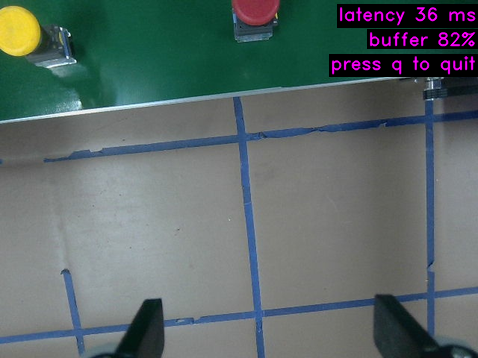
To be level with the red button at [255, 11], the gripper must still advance 17.0 cm.
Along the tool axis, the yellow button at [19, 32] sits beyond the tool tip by 14.7 cm.
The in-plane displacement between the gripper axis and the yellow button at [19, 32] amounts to 19.8 cm to the left and 16.6 cm up.
